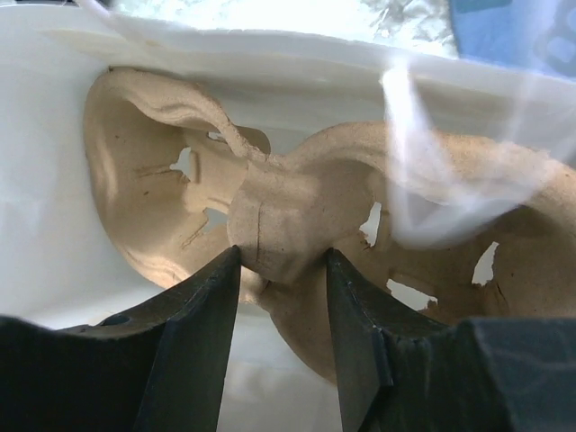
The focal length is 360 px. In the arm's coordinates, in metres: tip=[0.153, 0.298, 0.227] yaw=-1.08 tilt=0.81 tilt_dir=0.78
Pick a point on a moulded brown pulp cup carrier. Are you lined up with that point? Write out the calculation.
Moulded brown pulp cup carrier: pixel (297, 204)
Where the gripper would land if it went straight down: (282, 257)
Offset right in the picture ≈ 0.011 m
Offset up in the picture ≈ 0.023 m
Picture right, in the arm's axes = (cos(yaw), sin(yaw)) = (cos(-1.08), sin(-1.08)) = (0.471, -0.882)
Picture up, in the arm's axes = (-sin(yaw), cos(yaw)) = (0.882, 0.471)
Move = offset right * picture right + offset up * picture up = 0.011 * (0.471, -0.882) + 0.023 * (0.882, 0.471) = (0.025, 0.001) m
Target = tip + move = (0.153, 0.298) + (0.025, 0.001) = (0.178, 0.299) m
Distance to move = sqrt(0.025^2 + 0.001^2) = 0.025 m
Lined up (within 0.02 m)? 0.025 >= 0.02, so no
